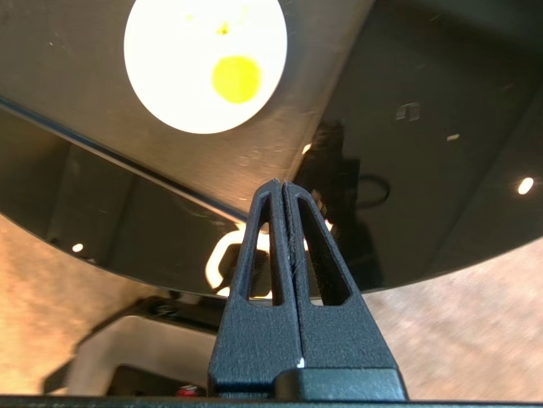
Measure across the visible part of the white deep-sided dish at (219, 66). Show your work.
True size ≈ 12.2 cm
Endpoints: (126, 66), (283, 66)
Size in pixels = 283 - 126 = 157 px
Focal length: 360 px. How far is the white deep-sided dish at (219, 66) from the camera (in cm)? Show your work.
Distance from the camera = focal length · true size / size in pixels = 360 · 12.2 / 157 = 28.0 cm
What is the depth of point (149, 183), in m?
0.33
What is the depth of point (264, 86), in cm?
28.5
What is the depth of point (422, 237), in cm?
29.2
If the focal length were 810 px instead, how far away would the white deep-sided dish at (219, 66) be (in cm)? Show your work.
Distance from the camera = focal length · true size / size in pixels = 810 · 12.2 / 157 = 62.9 cm
